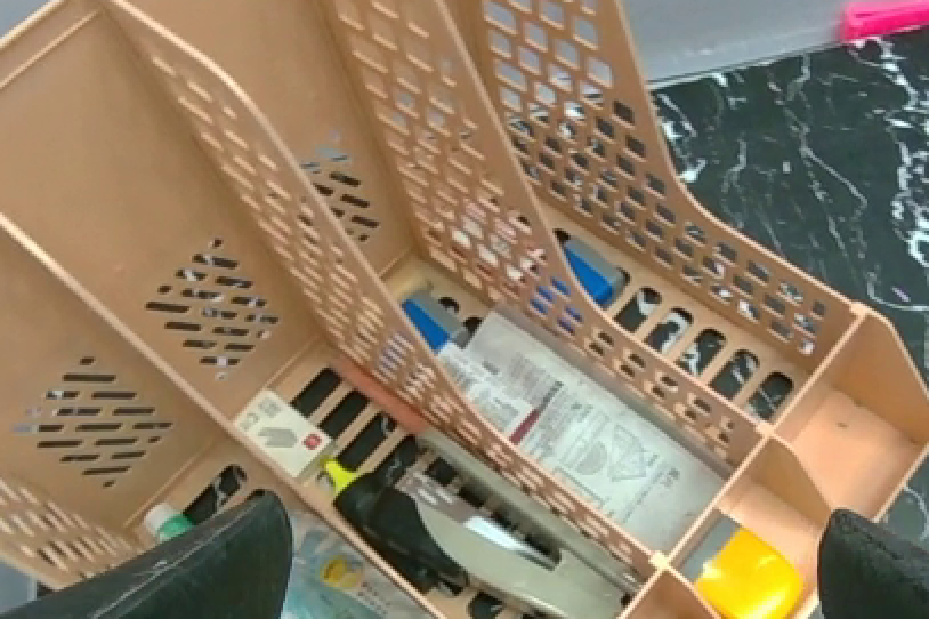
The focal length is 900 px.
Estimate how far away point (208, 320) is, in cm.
45.4
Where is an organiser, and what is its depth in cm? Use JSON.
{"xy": [309, 108], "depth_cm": 42.2}
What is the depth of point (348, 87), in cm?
43.0
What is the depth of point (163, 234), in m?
0.397
